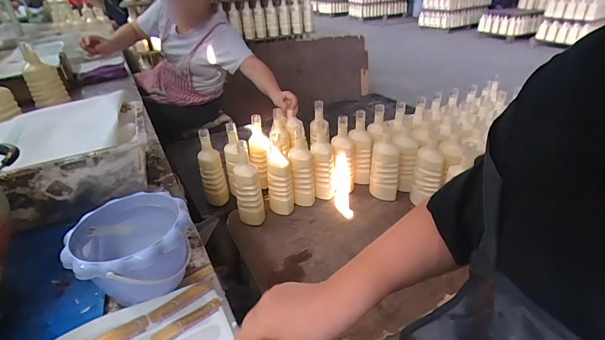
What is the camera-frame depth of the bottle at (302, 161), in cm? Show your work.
Edges: (296, 126), (308, 207)
Physical size parallel to the image plane ~ 26.5 cm
Size in the image = sqrt((308 - 296)**2 + (207 - 126)**2) = 82 px
Focal length ~ 340 px
Distance from the camera = focal length * physical size / size in the image = 340 * 26.5 / 82 = 109.9 cm
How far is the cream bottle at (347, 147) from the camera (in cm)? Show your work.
Edges: (337, 118), (351, 192)
Physical size parallel to the image plane ~ 26.1 cm
Size in the image = sqrt((351 - 337)**2 + (192 - 118)**2) = 75 px
Distance from the camera = focal length * physical size / size in the image = 340 * 26.1 / 75 = 118.3 cm
